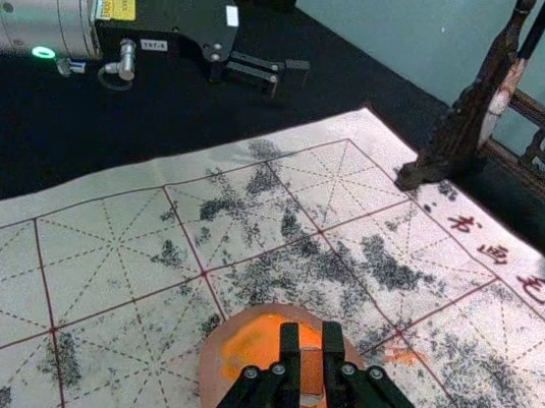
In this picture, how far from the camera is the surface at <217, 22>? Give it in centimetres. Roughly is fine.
29 centimeters.
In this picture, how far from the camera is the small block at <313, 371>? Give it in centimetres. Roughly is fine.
15 centimeters.
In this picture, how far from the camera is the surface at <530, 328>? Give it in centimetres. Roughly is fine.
26 centimeters.
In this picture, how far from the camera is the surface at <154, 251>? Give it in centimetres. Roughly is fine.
30 centimeters.
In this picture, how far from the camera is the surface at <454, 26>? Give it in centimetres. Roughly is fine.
44 centimeters.
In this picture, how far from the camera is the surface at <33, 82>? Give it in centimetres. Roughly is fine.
45 centimeters.
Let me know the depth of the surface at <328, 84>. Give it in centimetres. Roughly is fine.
50 centimeters.
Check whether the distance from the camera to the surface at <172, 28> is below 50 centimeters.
Yes.
